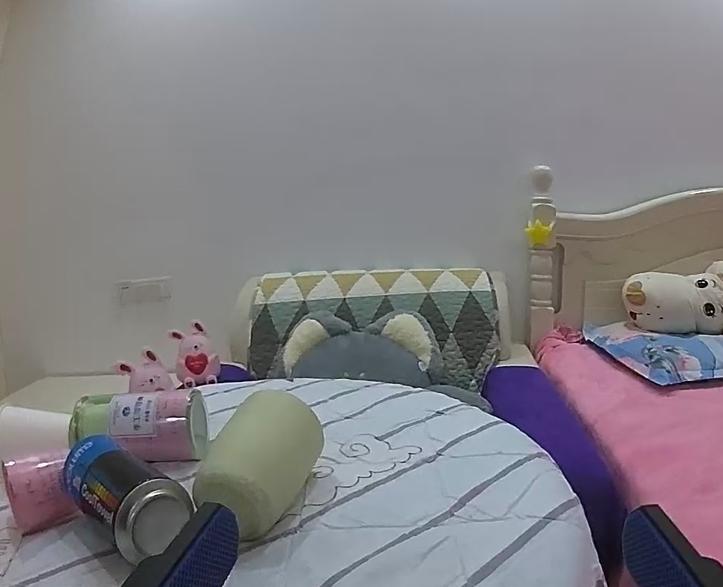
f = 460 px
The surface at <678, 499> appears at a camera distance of 46 centimetres.
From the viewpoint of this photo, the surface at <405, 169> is 130 centimetres away.
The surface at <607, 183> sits 121 centimetres from the camera.
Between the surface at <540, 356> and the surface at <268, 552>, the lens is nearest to the surface at <268, 552>.
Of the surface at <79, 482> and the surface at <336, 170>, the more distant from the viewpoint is the surface at <336, 170>.
